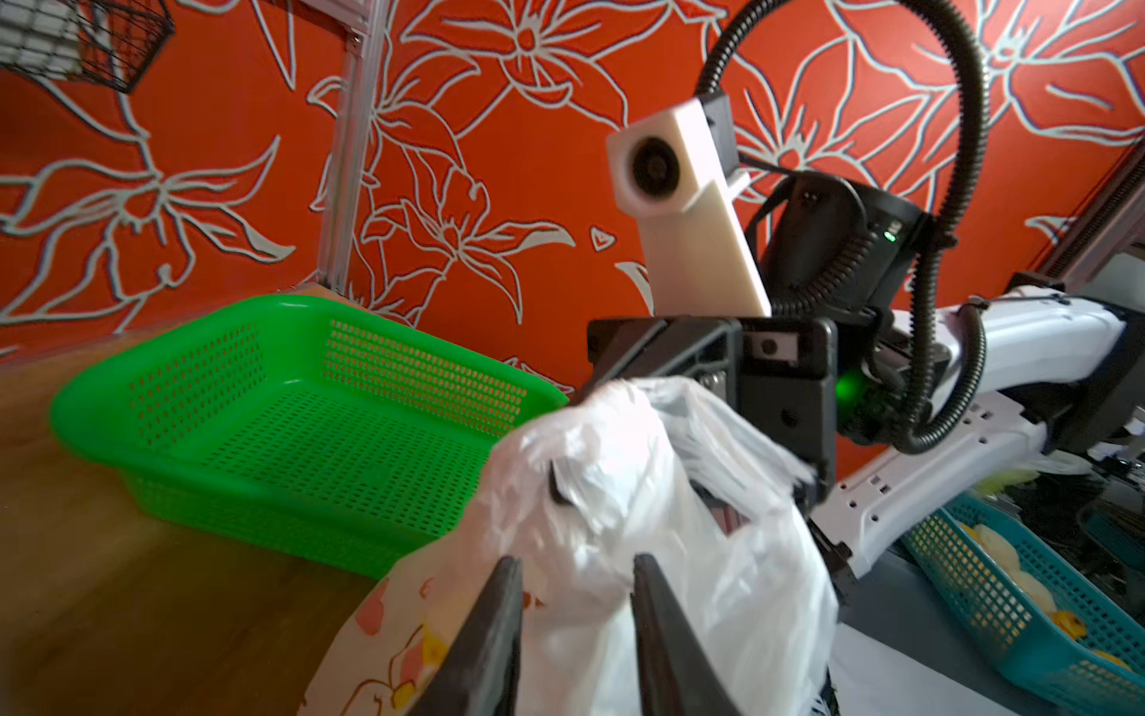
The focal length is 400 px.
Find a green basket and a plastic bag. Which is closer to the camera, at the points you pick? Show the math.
Green basket: pixel (296, 426), depth ≈ 42.6 cm
Plastic bag: pixel (653, 434), depth ≈ 11.1 cm
Comparison: 11.1 < 42.6
Closer to the camera: plastic bag
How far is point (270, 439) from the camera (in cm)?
40.2
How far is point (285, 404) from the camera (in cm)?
44.3
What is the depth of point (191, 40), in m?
0.42
